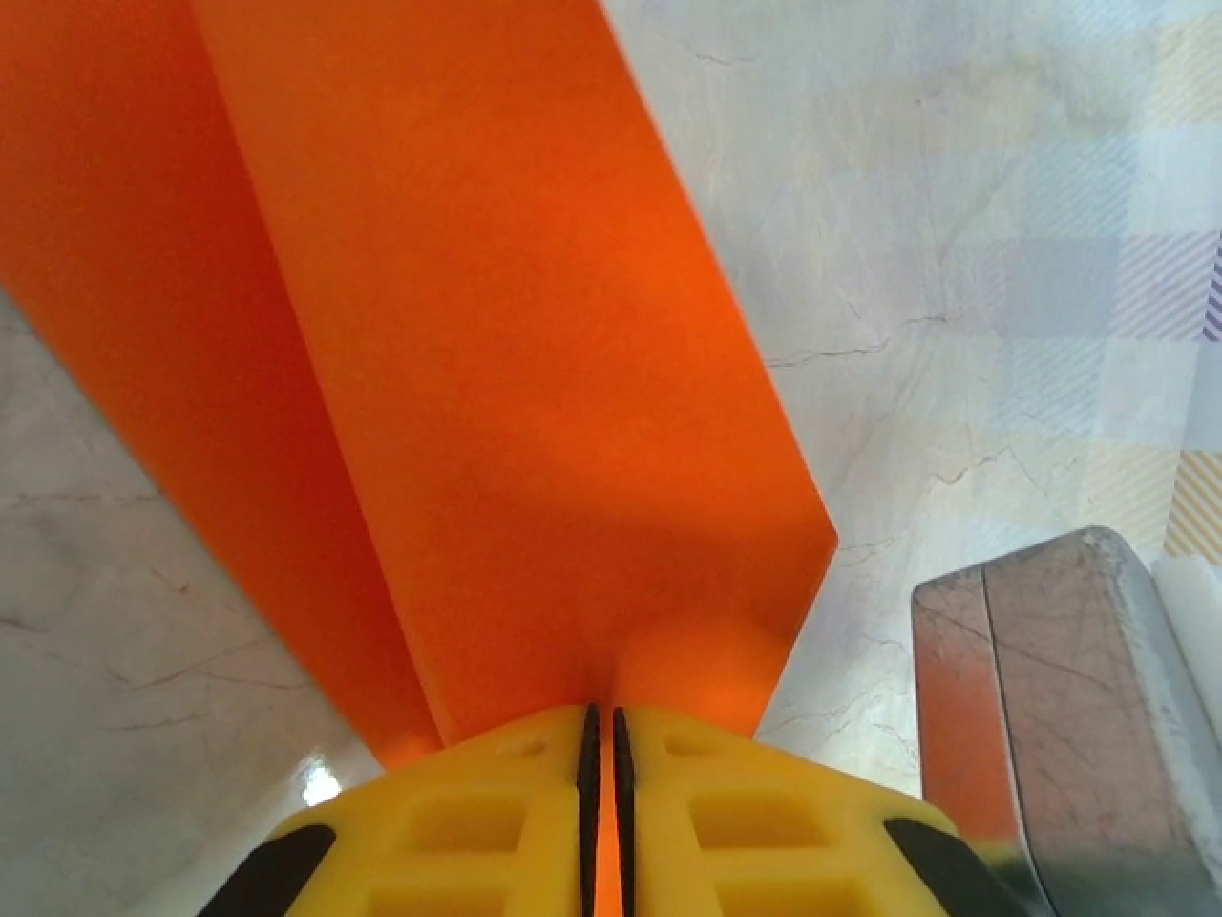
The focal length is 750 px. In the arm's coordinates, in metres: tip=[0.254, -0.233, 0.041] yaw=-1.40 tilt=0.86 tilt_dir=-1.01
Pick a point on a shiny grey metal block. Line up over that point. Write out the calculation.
Shiny grey metal block: at (1051, 709)
Where the gripper would land: (483, 684)
Gap right in the picture ~ 0.017 m
Gap up in the picture ~ 0.013 m (measured in the arm's xy plane; from this camera angle, the point appears below the landing spot)
Picture right, in the arm's axes = (cos(yaw), sin(yaw)) = (cos(-1.40), sin(-1.40)) = (0.170, -0.985)
Picture up, in the arm's axes = (-sin(yaw), cos(yaw)) = (0.985, 0.170)
Move = gap right * picture right + gap up * picture up = 0.017 * (0.170, -0.985) + 0.013 * (0.985, 0.170) = (0.016, -0.015) m
Goal = tip + move = (0.254, -0.233) + (0.016, -0.015) = (0.270, -0.248) m
Length of the move = sqrt(0.016**2 + (-0.015)**2) = 0.022 m
Lined up before moving (within 0.02 m)? 0.022 >= 0.02, so no
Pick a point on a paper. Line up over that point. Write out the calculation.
Paper: at (480, 365)
Where the gripper would land: (483, 684)
Gap right in the picture ~ -0.002 m
Gap up in the picture ~ 0.046 m
Picture right, in the arm's axes = (cos(yaw), sin(yaw)) = (cos(-1.40), sin(-1.40)) = (0.170, -0.985)
Picture up, in the arm's axes = (-sin(yaw), cos(yaw)) = (0.985, 0.170)
Move = gap right * picture right + gap up * picture up = -0.002 * (0.170, -0.985) + 0.046 * (0.985, 0.170) = (0.045, 0.010) m
Goal = tip + move = (0.254, -0.233) + (0.045, 0.010) = (0.299, -0.223) m
Length of the move = sqrt(0.045**2 + 0.010**2) = 0.046 m
Lined up before moving (within 0.02 m)? 0.046 >= 0.02, so no
